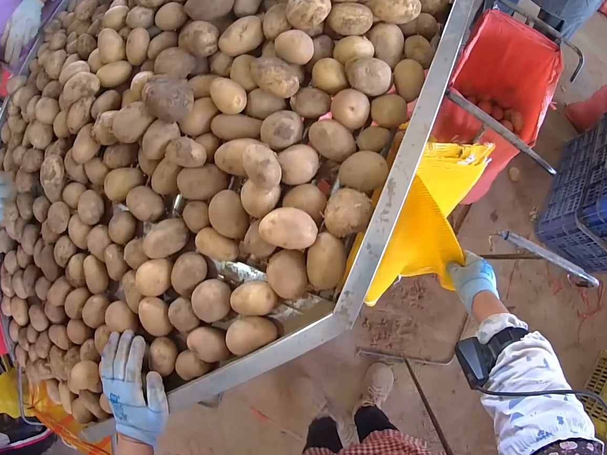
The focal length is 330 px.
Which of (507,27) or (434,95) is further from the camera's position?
(507,27)

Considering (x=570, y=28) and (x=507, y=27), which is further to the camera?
(x=570, y=28)

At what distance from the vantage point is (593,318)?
0.928 meters

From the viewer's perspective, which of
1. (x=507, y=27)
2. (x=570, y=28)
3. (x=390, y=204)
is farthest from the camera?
(x=570, y=28)

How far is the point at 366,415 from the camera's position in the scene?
899mm

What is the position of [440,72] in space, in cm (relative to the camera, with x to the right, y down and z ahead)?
(15.6, -18.7, 32.7)

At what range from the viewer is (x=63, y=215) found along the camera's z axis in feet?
1.352

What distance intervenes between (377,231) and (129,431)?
0.416 metres

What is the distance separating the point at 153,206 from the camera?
41.1 centimetres

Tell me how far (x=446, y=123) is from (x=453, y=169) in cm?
11.3

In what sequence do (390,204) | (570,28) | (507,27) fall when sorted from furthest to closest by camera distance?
(570,28)
(507,27)
(390,204)

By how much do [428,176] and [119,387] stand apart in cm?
56.9

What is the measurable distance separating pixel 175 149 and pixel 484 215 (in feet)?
3.568

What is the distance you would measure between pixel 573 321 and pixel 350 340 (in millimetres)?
933

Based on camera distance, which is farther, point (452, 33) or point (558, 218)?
point (558, 218)

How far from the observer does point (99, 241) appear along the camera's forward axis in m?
0.411

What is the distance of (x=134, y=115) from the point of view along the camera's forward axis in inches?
14.58

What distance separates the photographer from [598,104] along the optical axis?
33.22 inches

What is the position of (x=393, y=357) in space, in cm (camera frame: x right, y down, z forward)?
(31.0, 45.6, 103.8)

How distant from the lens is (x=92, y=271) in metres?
0.410

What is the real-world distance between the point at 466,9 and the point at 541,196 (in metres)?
1.054

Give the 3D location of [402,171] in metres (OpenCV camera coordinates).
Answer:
(0.102, -0.060, 0.325)

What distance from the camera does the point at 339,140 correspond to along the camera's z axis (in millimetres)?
354
